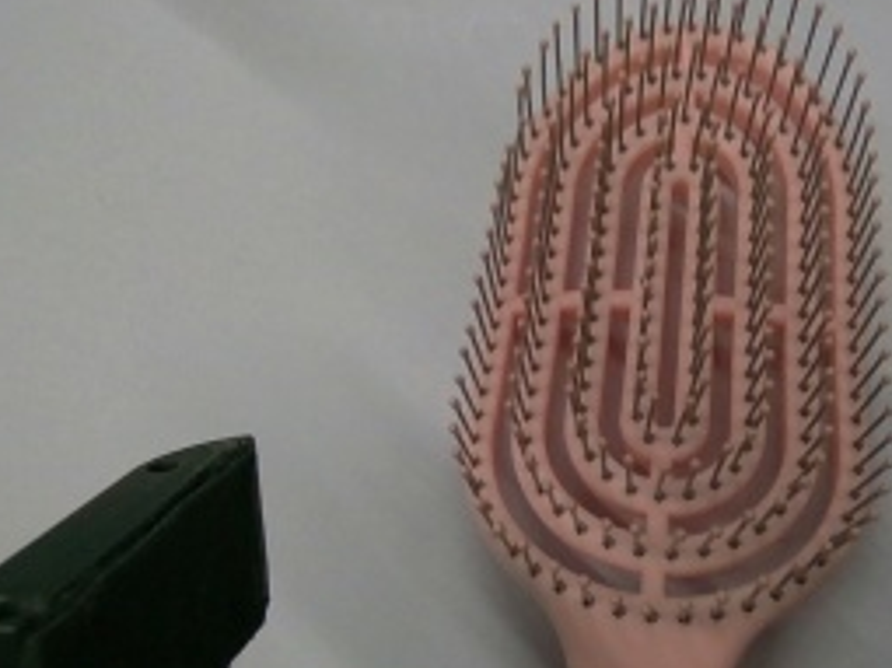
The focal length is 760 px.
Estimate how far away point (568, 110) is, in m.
0.159
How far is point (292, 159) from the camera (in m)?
0.175
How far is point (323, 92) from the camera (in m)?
0.181
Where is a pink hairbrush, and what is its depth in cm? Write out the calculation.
Pixel: (673, 435)
Opposite edges: (456, 405), (883, 405)
Size in the image = 883 − 456 = 427 px
Physical size ≈ 8.0 cm
Depth = focal length × physical size ÷ size in the image = 760 × 8.0 ÷ 427 = 14.2 cm
